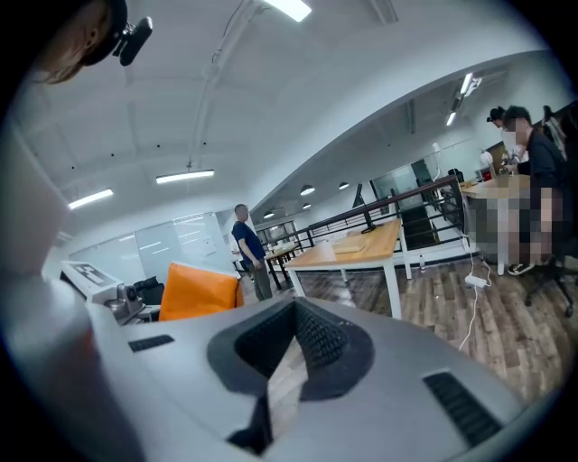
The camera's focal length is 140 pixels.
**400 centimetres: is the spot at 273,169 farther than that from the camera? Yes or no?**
no

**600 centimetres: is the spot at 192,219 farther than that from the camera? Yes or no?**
no

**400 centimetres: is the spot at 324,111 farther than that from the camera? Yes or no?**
no

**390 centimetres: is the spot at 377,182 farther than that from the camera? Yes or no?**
yes

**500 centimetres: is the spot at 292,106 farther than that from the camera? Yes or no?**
no

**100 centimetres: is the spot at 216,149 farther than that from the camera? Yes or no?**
yes

